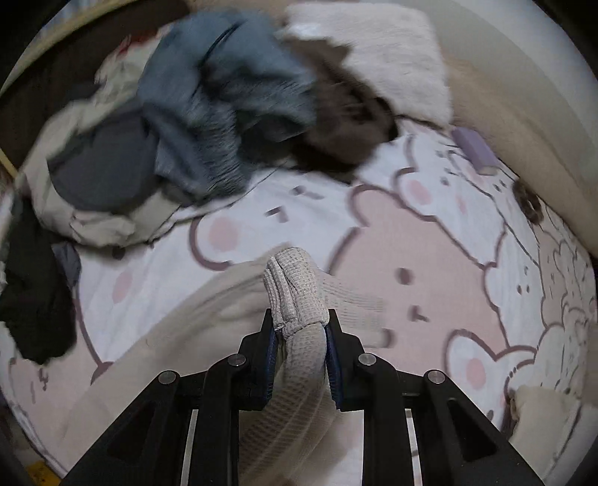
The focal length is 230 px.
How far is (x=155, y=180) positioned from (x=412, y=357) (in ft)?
1.23

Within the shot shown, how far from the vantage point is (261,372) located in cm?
7.8

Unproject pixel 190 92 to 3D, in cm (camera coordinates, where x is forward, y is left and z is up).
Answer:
(17.6, 11.6, 17.2)

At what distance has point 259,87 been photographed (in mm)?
198

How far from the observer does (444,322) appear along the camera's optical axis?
0.26 m

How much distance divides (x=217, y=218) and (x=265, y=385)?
0.25 meters

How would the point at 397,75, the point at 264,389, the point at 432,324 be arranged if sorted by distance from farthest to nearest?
the point at 397,75, the point at 432,324, the point at 264,389

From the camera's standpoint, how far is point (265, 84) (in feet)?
0.65

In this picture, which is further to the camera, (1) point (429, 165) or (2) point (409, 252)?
(1) point (429, 165)

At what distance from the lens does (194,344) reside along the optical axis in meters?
0.22

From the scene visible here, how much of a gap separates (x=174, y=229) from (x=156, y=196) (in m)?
0.05

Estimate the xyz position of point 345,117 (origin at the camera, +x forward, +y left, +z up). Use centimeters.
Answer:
(26.1, -5.8, 18.3)

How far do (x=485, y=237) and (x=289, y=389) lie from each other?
43.6cm

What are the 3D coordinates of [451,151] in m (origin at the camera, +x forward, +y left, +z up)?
(0.414, -0.350, 0.245)

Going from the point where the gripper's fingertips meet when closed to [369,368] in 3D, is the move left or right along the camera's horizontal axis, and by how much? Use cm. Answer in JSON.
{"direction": "right", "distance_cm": 2.3}

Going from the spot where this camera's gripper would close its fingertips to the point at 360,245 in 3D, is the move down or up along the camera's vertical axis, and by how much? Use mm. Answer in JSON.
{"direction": "up", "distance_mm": 51}

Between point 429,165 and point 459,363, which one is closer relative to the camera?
point 459,363

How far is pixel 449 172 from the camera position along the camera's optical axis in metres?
0.38

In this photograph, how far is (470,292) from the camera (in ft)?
0.94

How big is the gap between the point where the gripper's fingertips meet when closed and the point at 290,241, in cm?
16.2

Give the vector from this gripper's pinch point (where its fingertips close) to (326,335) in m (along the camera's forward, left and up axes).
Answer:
(-0.023, -0.011, -0.002)

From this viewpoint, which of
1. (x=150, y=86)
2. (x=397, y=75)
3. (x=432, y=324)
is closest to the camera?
(x=150, y=86)

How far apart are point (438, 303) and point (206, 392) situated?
0.30 m

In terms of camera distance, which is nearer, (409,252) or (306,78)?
(306,78)

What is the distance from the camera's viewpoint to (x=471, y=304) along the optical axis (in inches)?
10.98

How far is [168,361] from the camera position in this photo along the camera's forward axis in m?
0.20

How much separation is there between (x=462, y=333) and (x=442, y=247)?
0.13 m
